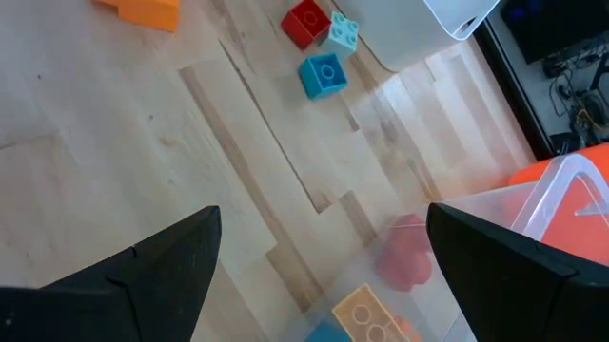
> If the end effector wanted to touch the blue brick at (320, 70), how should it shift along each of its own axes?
right by 0.2 in; up by 1.6 in; forward by 7.4 in
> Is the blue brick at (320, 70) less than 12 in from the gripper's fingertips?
yes
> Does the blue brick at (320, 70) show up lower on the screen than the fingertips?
no
